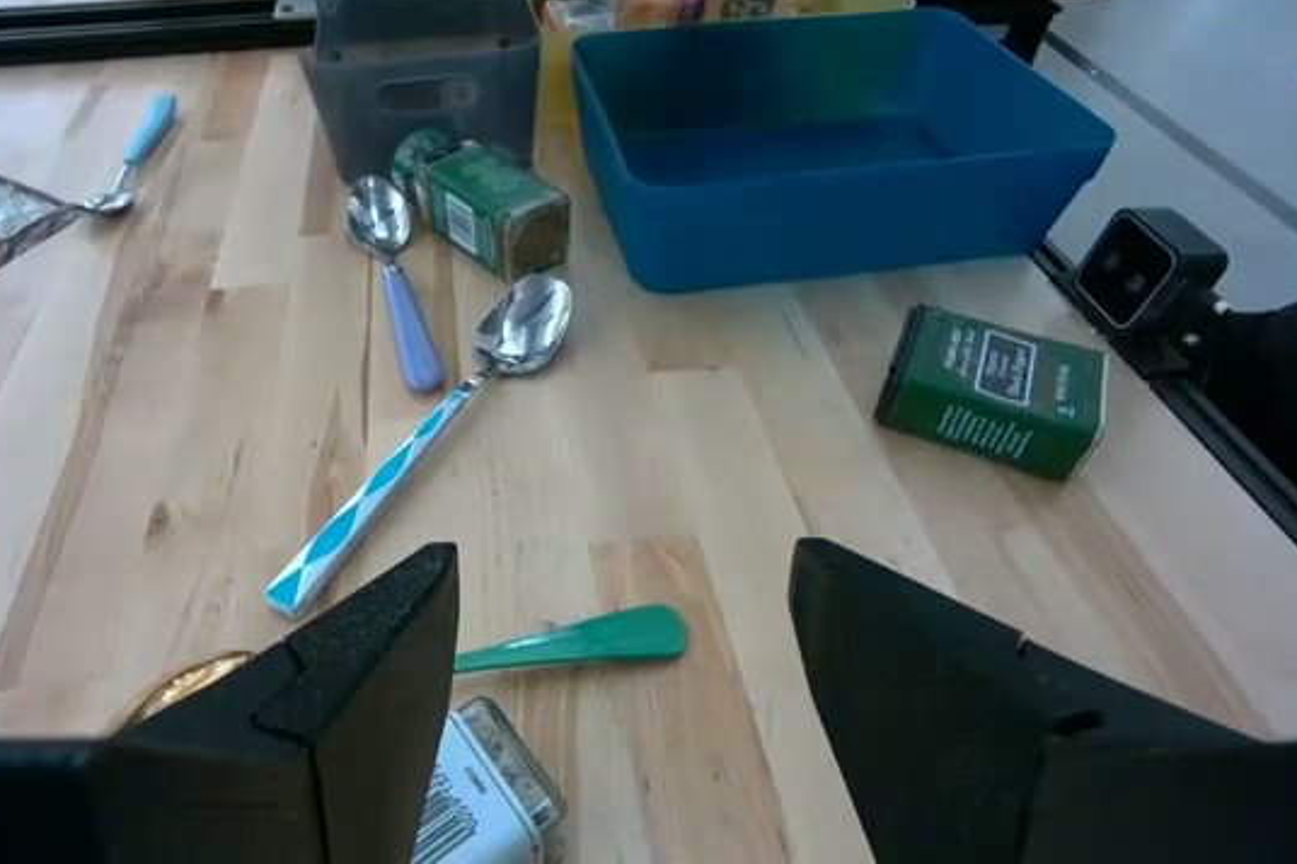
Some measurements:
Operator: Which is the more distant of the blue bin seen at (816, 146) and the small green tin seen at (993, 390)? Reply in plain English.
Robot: Between the blue bin seen at (816, 146) and the small green tin seen at (993, 390), the greater distance from the camera belongs to the blue bin.
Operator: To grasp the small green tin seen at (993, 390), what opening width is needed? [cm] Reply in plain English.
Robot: The span of the small green tin seen at (993, 390) from edge to edge is 5.6 cm.
